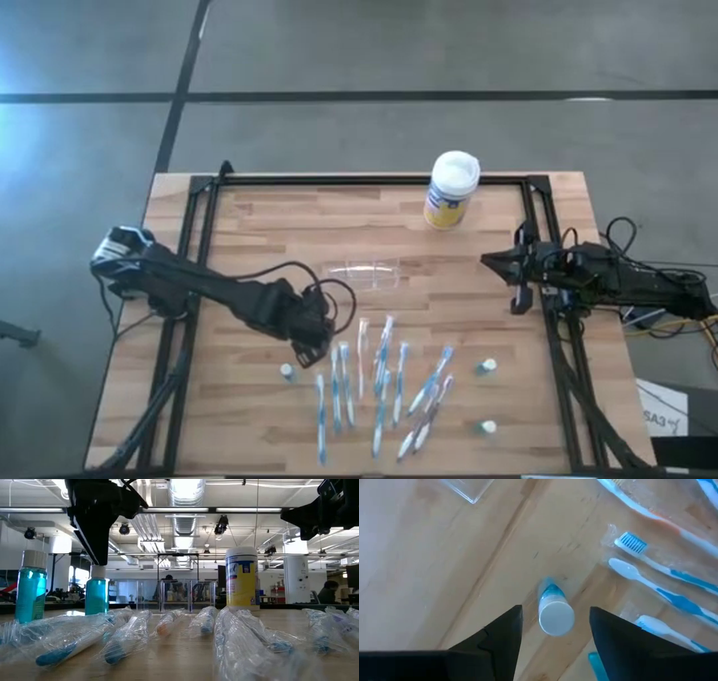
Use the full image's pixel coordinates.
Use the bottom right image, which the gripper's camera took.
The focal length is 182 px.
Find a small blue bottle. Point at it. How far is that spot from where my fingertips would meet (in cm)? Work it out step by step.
Where the fingertips would meet: at (557, 613), depth ≈ 11.0 cm
Small blue bottle: at (555, 608), depth ≈ 10.9 cm
Ahead = object depth − fingertip depth = 10.9 − 11.0 = -0.1 cm
Right of the fingertips ≈ -0.1 cm
Down from the fingertips ≈ -0.3 cm
Distance = √(ahead² + right² + down²) = √((-0.1)² + (-0.1)² + (-0.3)²) = 0.3 cm
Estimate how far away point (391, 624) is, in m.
0.214
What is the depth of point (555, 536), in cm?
19.5
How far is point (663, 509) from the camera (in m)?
0.186
